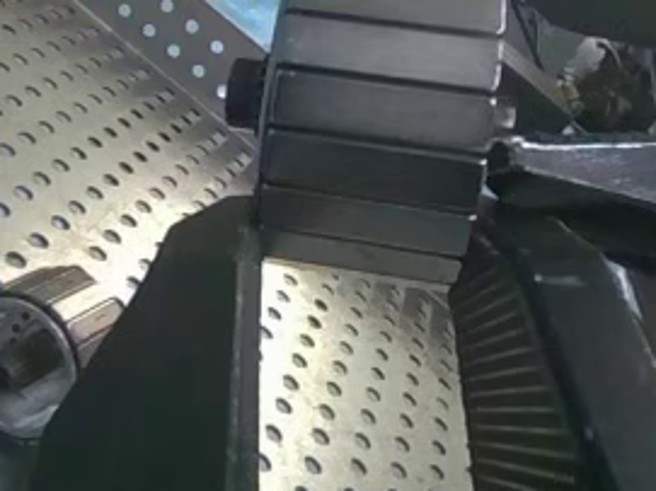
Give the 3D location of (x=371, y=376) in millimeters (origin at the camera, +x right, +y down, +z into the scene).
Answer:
(14, 44, 336)

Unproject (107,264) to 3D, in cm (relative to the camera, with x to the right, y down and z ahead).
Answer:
(-6.6, 0.6, 28.2)

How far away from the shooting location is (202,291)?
8.3cm

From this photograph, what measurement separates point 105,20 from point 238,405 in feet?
1.230

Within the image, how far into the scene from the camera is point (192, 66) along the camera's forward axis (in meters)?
0.418

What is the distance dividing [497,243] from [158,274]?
3.2cm

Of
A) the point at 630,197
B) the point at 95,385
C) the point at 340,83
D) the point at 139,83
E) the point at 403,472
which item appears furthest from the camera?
the point at 139,83

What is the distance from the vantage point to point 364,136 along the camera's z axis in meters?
0.096

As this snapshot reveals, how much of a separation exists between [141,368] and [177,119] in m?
0.325

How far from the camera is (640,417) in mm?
71

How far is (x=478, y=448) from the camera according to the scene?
0.091 m

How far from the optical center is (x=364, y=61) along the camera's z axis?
9.8 cm

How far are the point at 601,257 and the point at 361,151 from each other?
0.025m

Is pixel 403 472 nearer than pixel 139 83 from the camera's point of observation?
Yes

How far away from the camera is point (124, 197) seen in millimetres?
316

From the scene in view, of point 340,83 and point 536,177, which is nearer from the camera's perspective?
point 340,83

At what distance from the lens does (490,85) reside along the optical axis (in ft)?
0.323

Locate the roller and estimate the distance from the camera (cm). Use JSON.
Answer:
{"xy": [378, 97], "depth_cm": 9.7}
